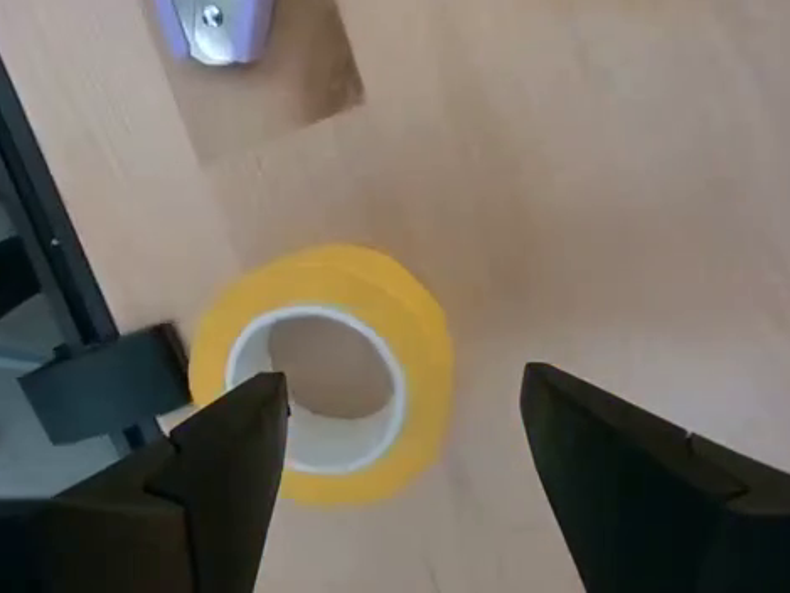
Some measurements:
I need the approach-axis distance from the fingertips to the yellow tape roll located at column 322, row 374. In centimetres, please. The approach depth from the fingertips to the yellow tape roll located at column 322, row 374 is about 4.2 cm.
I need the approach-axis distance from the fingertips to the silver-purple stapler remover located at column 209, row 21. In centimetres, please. The approach depth from the fingertips to the silver-purple stapler remover located at column 209, row 21 is about 4.1 cm.
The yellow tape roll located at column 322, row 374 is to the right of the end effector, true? Nope.
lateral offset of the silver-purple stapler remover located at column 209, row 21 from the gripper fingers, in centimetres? The left/right gap between the gripper fingers and the silver-purple stapler remover located at column 209, row 21 measures 4.3 cm to the left.
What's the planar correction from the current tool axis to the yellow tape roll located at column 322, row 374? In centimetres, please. The in-plane displacement from the gripper axis to the yellow tape roll located at column 322, row 374 amounts to 1.9 cm to the left and 2.1 cm down.
